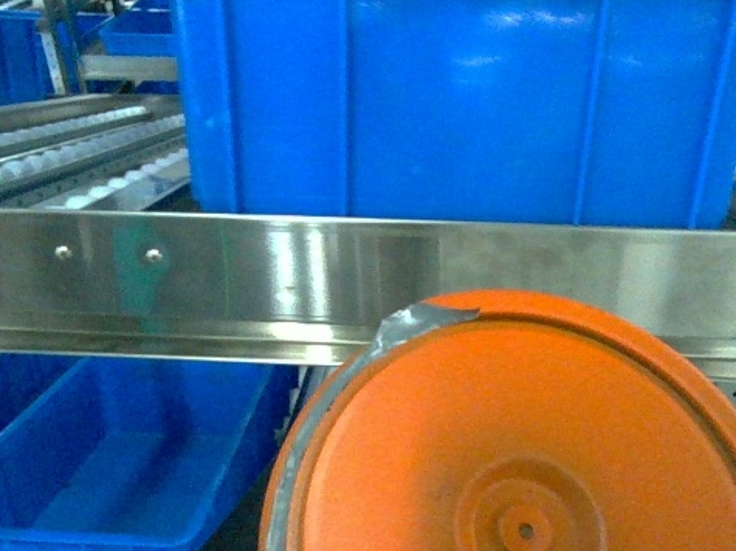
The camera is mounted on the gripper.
**Find which of the orange cap @ (541,505) and point (228,462) lies farther from the camera.**
point (228,462)

**Estimate how far from the lens point (319,550) is. Use meters. Just the number.**
0.072

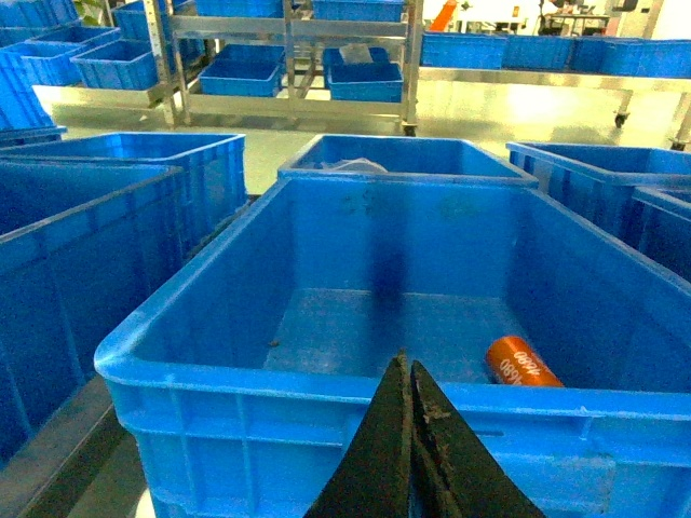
**Find which of point (17,264) and point (662,191) lies farther from the camera.**
point (662,191)

**Estimate how far from the lens point (186,480) is. Use meters. Just the number.**
0.194

